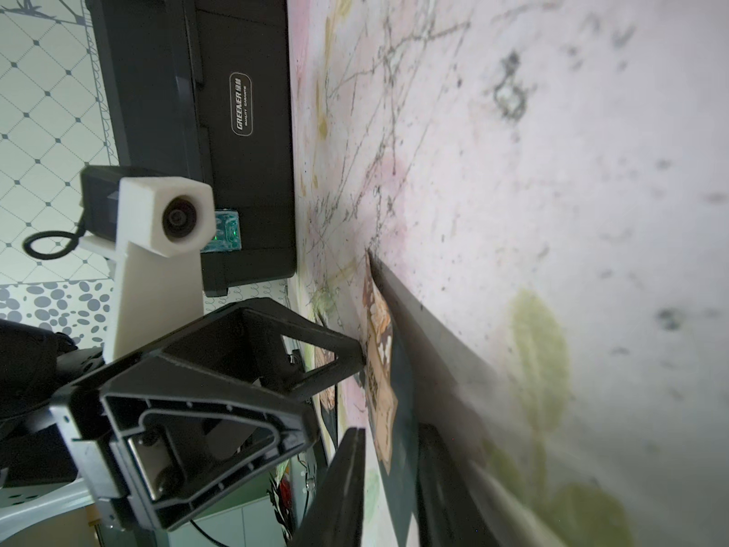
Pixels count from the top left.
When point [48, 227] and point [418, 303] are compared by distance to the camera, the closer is point [418, 303].
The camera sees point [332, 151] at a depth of 20.2 centimetres.
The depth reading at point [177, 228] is 15.4 centimetres.
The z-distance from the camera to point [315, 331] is 17.4 centimetres.
